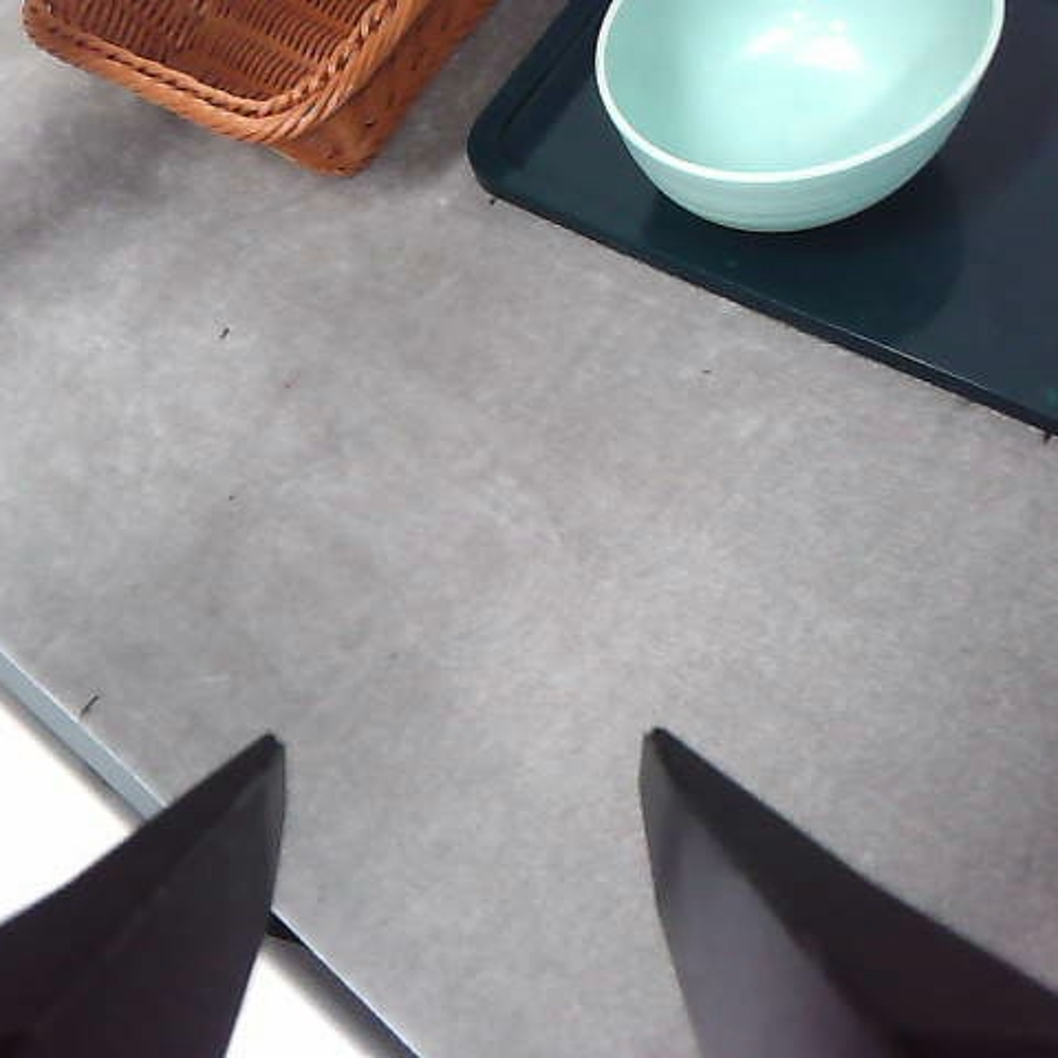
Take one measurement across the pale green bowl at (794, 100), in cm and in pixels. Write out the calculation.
True size ≈ 10.2 cm
Edge pixels: (607, 116), (962, 116)
Size in the image = 962 - 607 = 355 px
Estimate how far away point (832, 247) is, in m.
0.339
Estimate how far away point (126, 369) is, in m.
0.422
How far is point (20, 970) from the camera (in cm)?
7.4
